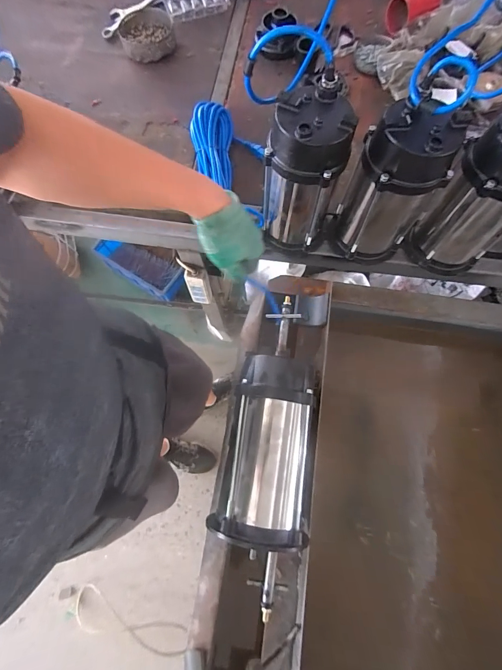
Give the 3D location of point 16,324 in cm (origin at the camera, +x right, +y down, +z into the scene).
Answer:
(-15.4, -0.8, 21.2)

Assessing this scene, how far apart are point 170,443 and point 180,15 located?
4.200 ft

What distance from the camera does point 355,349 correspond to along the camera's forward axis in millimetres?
826

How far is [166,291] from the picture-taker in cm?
136.5

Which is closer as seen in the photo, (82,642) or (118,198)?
(118,198)

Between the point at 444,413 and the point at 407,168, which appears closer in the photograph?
the point at 407,168

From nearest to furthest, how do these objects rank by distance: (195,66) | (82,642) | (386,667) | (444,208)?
(444,208) → (386,667) → (195,66) → (82,642)

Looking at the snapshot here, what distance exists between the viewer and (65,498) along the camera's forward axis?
29.7 centimetres

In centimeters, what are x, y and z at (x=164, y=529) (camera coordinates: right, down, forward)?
(-31.0, 69.3, 118.5)

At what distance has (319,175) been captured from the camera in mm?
456

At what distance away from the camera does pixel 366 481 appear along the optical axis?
749mm

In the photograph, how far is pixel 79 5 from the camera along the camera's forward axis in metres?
0.847

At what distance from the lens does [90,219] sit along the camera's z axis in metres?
0.677

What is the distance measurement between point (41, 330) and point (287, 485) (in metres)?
0.362

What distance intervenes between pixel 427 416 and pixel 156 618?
1.128 metres

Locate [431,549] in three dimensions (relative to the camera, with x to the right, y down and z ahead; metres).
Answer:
(0.348, 0.412, 0.644)

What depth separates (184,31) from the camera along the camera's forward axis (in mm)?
812

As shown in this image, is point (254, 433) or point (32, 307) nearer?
point (32, 307)

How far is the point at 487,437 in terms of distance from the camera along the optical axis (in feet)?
2.342

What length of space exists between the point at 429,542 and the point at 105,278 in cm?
135.3

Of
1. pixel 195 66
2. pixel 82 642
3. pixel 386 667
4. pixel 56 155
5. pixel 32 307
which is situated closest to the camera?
pixel 32 307

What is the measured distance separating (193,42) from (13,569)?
107.8cm

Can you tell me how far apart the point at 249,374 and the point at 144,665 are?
46.26 inches
